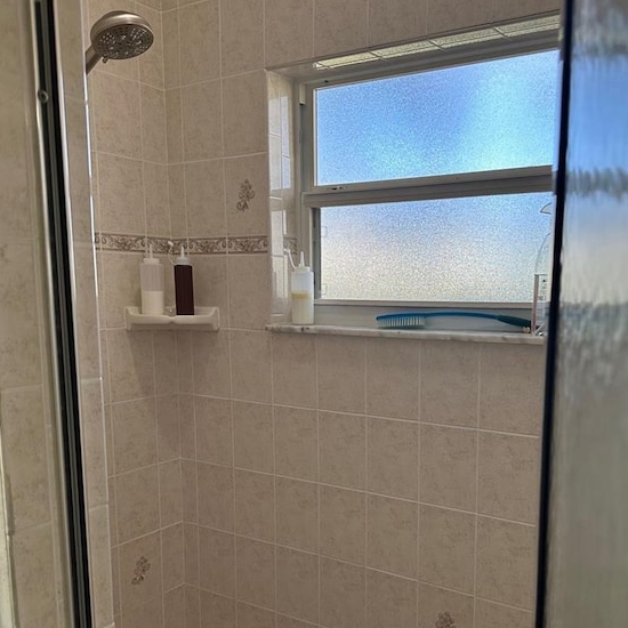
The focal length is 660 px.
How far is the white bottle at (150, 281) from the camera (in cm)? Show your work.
Opposite edges: (150, 244), (151, 317)
Actual span across the line of sight ≈ 19.5 cm
Apparent span = sqrt((151 - 150)^2 + (317 - 244)^2) = 73 px
Distance from the camera = focal length * actual span / apparent span = 660 * 19.5 / 73 = 176.3 cm
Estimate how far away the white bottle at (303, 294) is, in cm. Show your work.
Opposite edges: (301, 252), (301, 327)
Actual span across the line of sight ≈ 19.6 cm
Apparent span = 327 - 252 = 75 px
Distance from the camera = focal length * actual span / apparent span = 660 * 19.6 / 75 = 172.5 cm
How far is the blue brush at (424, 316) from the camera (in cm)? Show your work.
Opposite edges: (375, 318), (529, 320)
Actual span across the line of sight ≈ 37.6 cm
Apparent span = sqrt((529 - 375)^2 + (320 - 318)^2) = 154 px
Distance from the camera = focal length * actual span / apparent span = 660 * 37.6 / 154 = 161.1 cm
